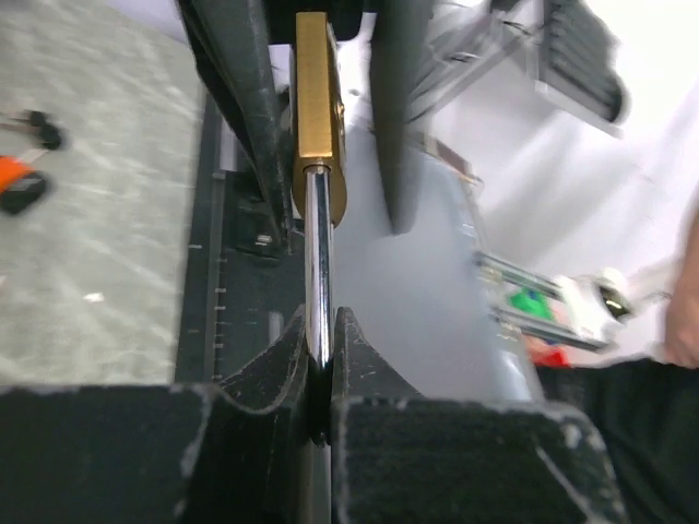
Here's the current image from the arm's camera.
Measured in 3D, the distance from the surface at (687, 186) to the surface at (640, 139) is 0.33 meters.
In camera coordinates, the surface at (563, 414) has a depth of 0.04 meters.
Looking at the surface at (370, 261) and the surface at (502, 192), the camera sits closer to the surface at (370, 261).
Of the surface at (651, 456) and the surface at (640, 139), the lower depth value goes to the surface at (651, 456).
